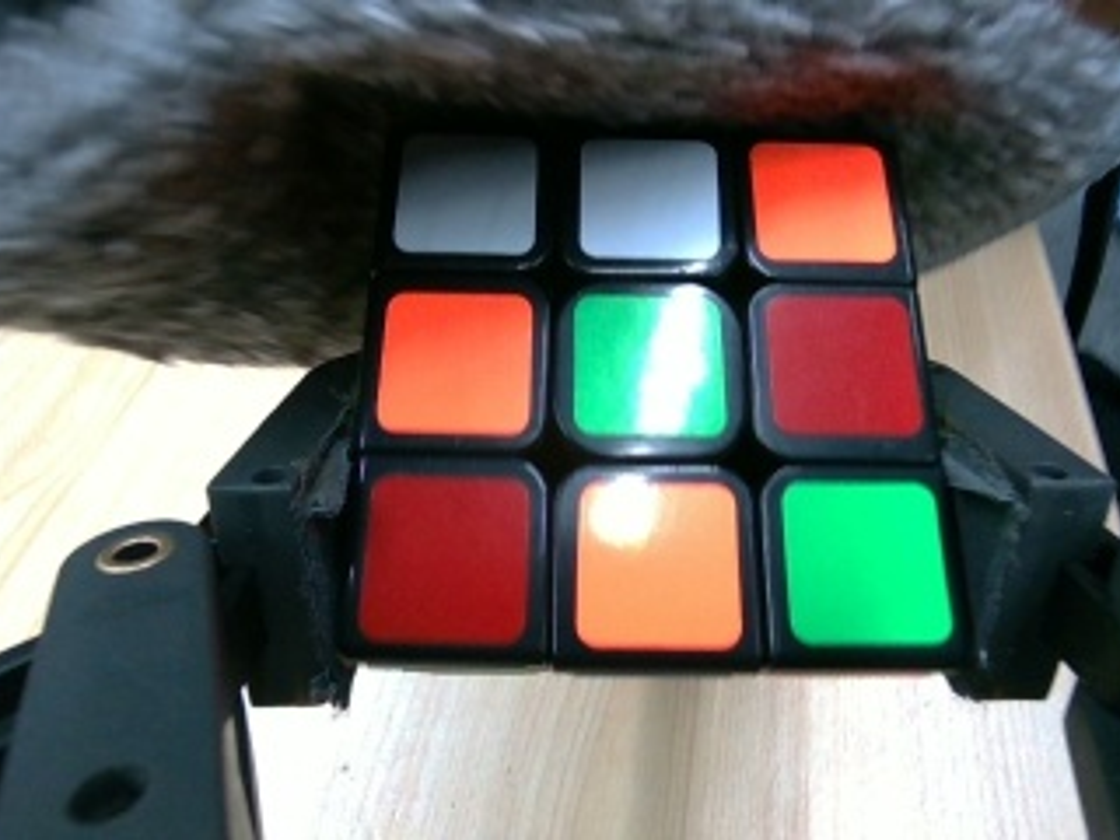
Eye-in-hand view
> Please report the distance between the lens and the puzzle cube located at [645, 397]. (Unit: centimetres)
8.3 centimeters
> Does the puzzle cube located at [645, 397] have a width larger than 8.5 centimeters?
nope
